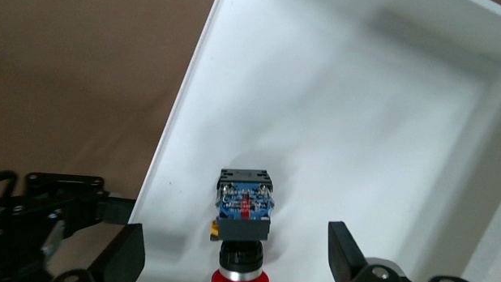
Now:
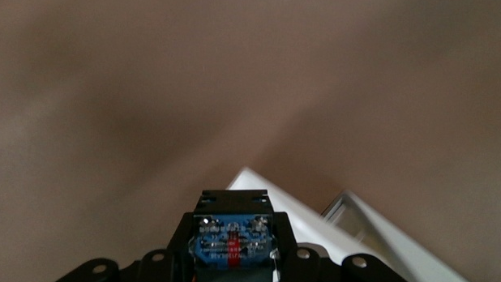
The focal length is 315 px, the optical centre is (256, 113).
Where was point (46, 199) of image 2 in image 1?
[21, 140]
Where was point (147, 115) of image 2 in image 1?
[119, 1]
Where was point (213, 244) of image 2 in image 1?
moved
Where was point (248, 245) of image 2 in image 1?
moved
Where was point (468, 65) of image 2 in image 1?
out of view
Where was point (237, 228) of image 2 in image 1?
moved
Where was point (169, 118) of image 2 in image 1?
[148, 0]
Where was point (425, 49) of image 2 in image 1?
out of view
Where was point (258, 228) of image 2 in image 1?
moved
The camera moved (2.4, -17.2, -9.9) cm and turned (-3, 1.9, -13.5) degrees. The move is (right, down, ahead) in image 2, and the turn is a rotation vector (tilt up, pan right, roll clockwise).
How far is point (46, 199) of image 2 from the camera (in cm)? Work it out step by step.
In image 1: (21, 140)
Lens distortion: small
Without the rotation = (21, 140) rotated by (3, -1.9, 13.5) degrees = (6, 66)
Parallax in y = 66 - 199 = -133 px
Pixels from centre = 66 - 113 = -47 px
Depth = (focal length · move down - pixels from centre · move ahead) / parallax = (315 · (-17.2) - (-47) · (-9.9)) / (-133) = (-5418 - 465.3) / (-133) = -5883.3 / (-133) = 44.2 cm
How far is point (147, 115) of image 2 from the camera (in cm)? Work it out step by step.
In image 1: (119, 1)
Lens distortion: small
Without the rotation = (119, 1) rotated by (3, -1.9, 13.5) degrees = (136, -51)
Parallax in y = -51 - 115 = -166 px
Pixels from centre = -51 - 113 = -164 px
Depth = (focal length · move down - pixels from centre · move ahead) / parallax = (315 · (-17.2) - (-164) · (-9.9)) / (-166) = (-5418 - 1623.6) / (-166) = -7041.6 / (-166) = 42.4 cm
